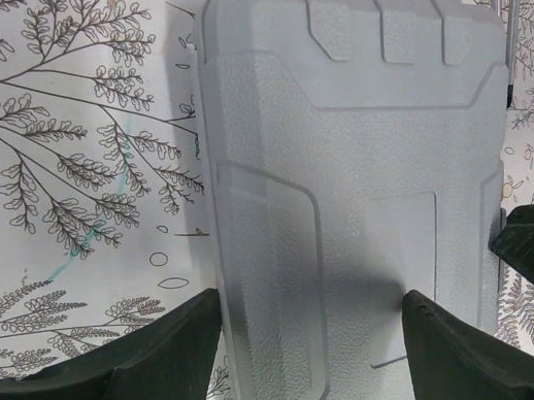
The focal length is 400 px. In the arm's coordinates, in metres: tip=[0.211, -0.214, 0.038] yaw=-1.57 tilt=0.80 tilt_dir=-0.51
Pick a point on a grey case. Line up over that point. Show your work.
Grey case: at (353, 110)
Going straight down, the gripper lands at: (309, 299)
Error right in the picture ≈ 0.008 m
Error up in the picture ≈ 0.066 m
Picture right, in the arm's axes = (cos(yaw), sin(yaw)) = (cos(-1.57), sin(-1.57)) = (0.001, -1.000)
Picture up, in the arm's axes = (-sin(yaw), cos(yaw)) = (1.000, 0.001)
Move = error right · picture right + error up · picture up = 0.008 · (0.001, -1.000) + 0.066 · (1.000, 0.001) = (0.066, -0.008) m
Target = tip + move = (0.211, -0.214) + (0.066, -0.008) = (0.277, -0.222) m
Length of the move = √(0.066² + (-0.008)²) = 0.066 m
Lined up before the move (within 0.02 m)? 0.066 ≥ 0.02, so no
